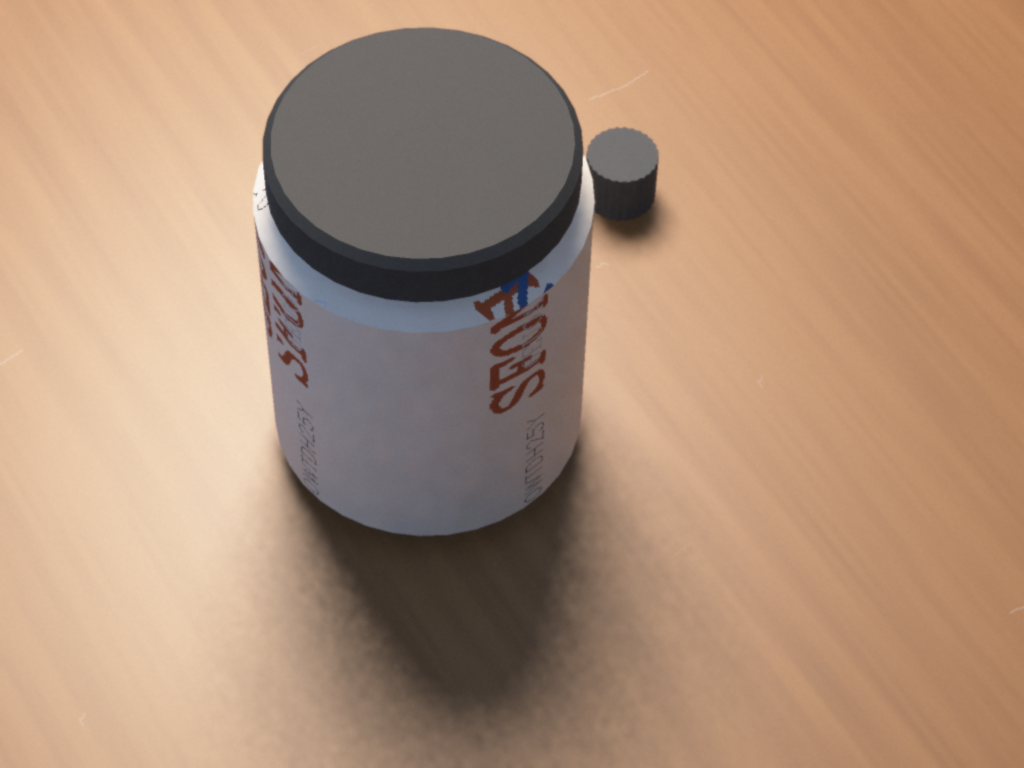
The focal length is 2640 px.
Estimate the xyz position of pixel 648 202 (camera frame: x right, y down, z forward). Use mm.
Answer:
(37, -50, 723)

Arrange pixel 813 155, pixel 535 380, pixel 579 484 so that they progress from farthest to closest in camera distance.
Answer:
pixel 813 155, pixel 579 484, pixel 535 380

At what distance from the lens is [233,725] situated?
24.85 inches

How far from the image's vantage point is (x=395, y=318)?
1.927 ft

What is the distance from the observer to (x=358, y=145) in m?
0.59

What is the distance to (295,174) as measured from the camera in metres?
0.59

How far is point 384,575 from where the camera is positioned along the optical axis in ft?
2.15

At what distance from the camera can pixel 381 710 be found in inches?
24.97

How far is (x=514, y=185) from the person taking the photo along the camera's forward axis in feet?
1.93

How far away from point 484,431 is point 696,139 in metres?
0.15

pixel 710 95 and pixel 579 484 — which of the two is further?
pixel 710 95

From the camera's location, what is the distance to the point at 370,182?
0.59m

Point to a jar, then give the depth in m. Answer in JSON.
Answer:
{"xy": [425, 278], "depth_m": 0.577}

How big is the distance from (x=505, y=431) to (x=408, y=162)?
0.245 feet

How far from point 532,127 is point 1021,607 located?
175 millimetres

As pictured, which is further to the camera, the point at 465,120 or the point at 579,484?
the point at 579,484

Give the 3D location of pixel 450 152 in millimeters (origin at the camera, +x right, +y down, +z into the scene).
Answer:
(-14, -52, 592)

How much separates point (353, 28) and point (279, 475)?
156 mm
